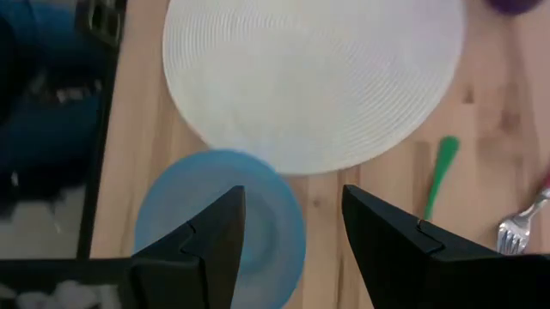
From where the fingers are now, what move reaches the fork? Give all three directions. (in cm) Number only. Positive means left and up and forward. -22.9, -11.1, +13.6
